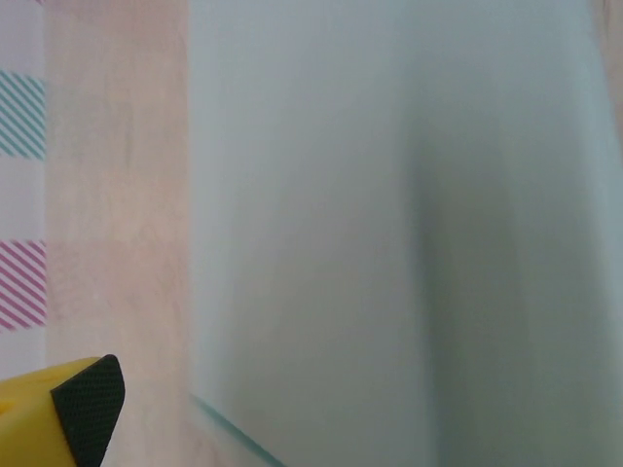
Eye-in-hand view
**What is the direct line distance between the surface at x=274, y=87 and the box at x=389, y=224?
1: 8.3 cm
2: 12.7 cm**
1

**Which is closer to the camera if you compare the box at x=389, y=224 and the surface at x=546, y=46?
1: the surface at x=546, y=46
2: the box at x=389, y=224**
1

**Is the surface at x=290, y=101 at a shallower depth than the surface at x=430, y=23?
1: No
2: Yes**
1

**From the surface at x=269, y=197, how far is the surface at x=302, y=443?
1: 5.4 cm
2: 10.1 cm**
2

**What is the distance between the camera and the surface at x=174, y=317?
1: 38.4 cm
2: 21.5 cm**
2

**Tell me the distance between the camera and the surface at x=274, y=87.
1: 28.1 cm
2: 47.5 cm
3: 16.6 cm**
3

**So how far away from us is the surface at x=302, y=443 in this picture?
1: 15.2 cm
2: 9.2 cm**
1

